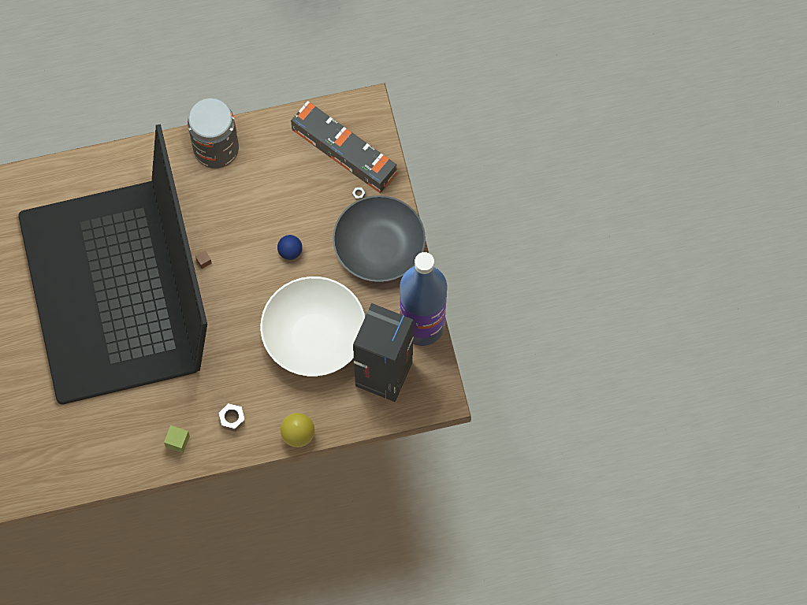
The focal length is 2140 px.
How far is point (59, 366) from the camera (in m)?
3.570
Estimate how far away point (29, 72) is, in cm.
450.5
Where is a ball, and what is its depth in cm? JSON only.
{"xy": [289, 247], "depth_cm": 361.2}
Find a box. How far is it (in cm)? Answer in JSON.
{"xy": [383, 352], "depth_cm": 336.1}
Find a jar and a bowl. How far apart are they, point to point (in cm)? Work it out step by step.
Jar: pixel (213, 133), depth ≈ 358.5 cm
Bowl: pixel (311, 325), depth ≈ 360.5 cm
Difference across the image ≈ 36.2 cm
Depth difference = 360.5 − 358.5 = 2.0 cm
Distance = √(difference across the image² + depth difference²) = √(36.2² + 2.0²) = 36.3 cm
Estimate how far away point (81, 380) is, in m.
3.563
